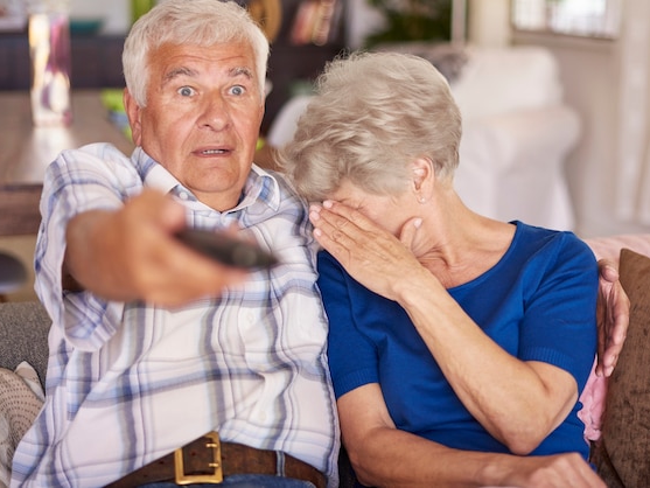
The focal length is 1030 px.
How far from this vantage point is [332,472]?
171 cm

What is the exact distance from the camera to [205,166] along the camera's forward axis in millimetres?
1685

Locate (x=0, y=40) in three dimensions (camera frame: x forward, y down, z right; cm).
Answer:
(634, -125, -200)

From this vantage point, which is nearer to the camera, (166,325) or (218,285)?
(218,285)

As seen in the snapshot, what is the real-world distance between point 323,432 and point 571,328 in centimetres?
43

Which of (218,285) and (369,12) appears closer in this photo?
(218,285)

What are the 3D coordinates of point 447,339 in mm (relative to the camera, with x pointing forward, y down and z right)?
(1559, 144, 185)

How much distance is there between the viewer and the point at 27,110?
395 cm

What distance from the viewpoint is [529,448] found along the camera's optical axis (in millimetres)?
1574

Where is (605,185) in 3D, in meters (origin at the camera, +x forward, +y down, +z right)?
(4.62, -0.26, 1.26)

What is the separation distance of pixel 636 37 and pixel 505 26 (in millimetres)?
1670

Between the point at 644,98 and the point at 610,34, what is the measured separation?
2.61ft

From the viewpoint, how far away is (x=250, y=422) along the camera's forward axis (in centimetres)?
159

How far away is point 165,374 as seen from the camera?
154cm

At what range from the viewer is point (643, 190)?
399 centimetres

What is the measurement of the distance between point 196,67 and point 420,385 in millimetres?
633

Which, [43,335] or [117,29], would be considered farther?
[117,29]

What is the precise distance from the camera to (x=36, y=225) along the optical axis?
249 cm

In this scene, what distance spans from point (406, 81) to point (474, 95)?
2.94m

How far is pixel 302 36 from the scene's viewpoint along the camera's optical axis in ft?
22.3

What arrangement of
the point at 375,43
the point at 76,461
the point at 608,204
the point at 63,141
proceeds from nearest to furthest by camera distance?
the point at 76,461
the point at 63,141
the point at 608,204
the point at 375,43

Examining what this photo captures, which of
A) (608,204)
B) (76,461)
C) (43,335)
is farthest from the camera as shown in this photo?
(608,204)

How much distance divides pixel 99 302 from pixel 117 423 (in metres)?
0.19
